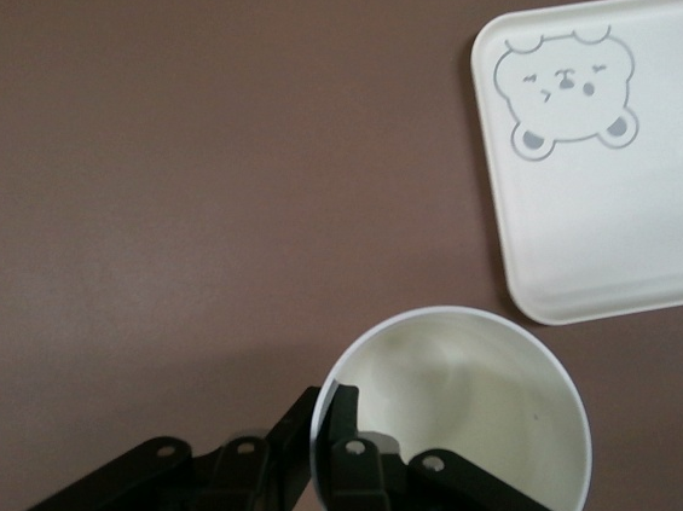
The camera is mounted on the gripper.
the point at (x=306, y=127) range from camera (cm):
33.7
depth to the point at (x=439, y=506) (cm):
10.3
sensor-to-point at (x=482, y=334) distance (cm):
16.7
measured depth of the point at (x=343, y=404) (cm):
14.7
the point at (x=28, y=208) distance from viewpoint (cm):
34.0
